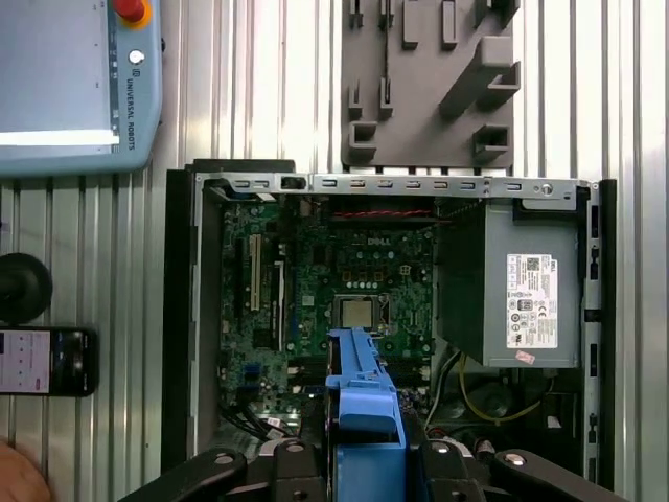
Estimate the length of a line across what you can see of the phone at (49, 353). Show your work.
Physical size ≈ 7.8 cm
Edge pixels: (49, 327), (49, 394)
Size in the image = 394 − 327 = 67 px
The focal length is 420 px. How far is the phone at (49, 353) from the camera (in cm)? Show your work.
Distance = focal length × physical size ÷ size in the image = 420 × 7.8 ÷ 67 = 48.9 cm
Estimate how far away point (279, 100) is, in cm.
49.8
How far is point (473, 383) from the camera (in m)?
0.49
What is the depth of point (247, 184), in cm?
32.3
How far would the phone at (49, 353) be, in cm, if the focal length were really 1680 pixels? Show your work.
Distance = focal length × physical size ÷ size in the image = 1680 × 7.8 ÷ 67 = 195.6 cm
